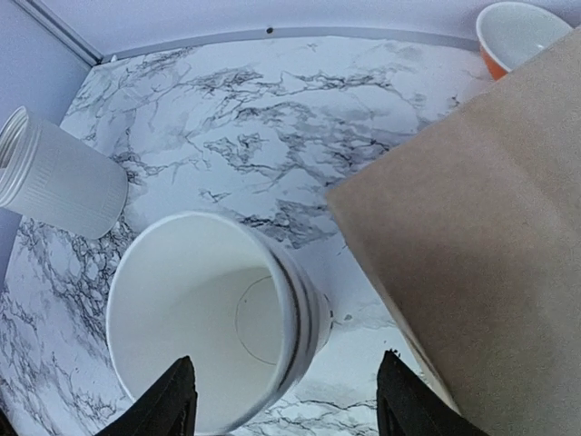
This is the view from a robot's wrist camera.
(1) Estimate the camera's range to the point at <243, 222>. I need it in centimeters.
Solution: 28.0 centimeters
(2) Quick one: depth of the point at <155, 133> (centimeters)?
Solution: 36.3 centimeters
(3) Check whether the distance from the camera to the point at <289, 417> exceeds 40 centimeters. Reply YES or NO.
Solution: NO
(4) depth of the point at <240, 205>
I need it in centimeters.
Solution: 28.7 centimeters
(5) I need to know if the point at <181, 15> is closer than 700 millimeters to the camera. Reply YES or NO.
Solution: YES
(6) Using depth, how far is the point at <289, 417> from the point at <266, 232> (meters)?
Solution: 0.157 meters
